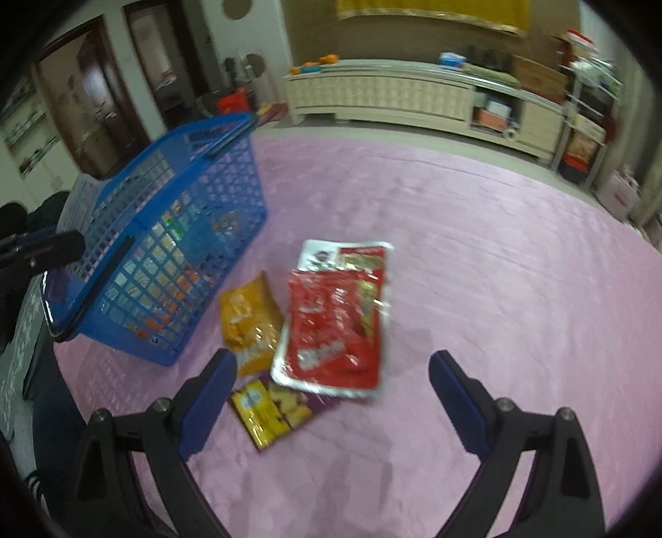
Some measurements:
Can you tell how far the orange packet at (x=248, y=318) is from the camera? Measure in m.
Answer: 0.205 metres, roughly.
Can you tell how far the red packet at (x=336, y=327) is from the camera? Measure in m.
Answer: 0.180 metres, roughly.
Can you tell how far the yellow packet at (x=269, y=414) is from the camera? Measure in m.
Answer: 0.158 metres, roughly.
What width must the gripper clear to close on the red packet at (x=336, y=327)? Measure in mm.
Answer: Maybe 67 millimetres.
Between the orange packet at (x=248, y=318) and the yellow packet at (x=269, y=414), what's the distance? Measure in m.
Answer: I'd say 0.082 metres.
